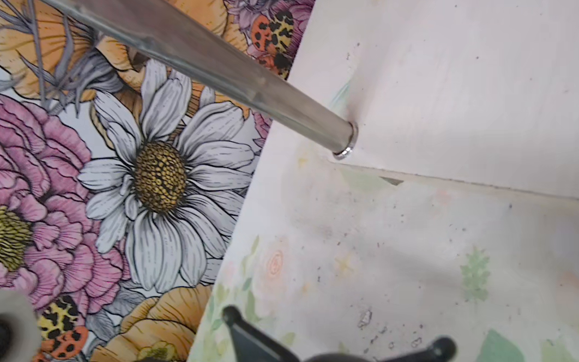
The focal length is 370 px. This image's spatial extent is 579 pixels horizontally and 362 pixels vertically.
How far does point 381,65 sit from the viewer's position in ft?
0.94

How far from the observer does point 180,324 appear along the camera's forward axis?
647 millimetres

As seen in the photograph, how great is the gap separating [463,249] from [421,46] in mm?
135

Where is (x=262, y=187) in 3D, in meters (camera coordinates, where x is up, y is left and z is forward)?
(-0.013, 0.038, 0.581)

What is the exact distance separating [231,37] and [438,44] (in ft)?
1.56

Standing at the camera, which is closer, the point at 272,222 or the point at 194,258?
the point at 272,222

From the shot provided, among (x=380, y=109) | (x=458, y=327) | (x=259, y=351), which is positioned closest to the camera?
(x=259, y=351)

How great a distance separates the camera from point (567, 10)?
16.4cm

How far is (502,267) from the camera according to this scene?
0.689 ft

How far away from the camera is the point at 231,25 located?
649 mm

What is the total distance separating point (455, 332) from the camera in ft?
0.73

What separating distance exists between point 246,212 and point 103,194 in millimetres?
207

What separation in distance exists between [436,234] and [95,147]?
1.664 ft

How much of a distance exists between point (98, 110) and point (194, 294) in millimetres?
310

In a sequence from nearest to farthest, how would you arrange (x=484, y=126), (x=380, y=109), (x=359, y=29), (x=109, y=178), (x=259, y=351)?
(x=259, y=351) < (x=484, y=126) < (x=380, y=109) < (x=359, y=29) < (x=109, y=178)

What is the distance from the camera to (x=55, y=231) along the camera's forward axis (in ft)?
1.86

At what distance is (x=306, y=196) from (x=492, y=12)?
288mm

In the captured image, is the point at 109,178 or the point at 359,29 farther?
the point at 109,178

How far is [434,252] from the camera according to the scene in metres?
0.26

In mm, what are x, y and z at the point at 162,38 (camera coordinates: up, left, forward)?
(76, 71, 232)

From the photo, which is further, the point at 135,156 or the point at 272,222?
the point at 135,156

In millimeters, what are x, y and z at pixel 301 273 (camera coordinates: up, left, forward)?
(-98, -16, 404)

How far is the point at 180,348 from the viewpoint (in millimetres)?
650
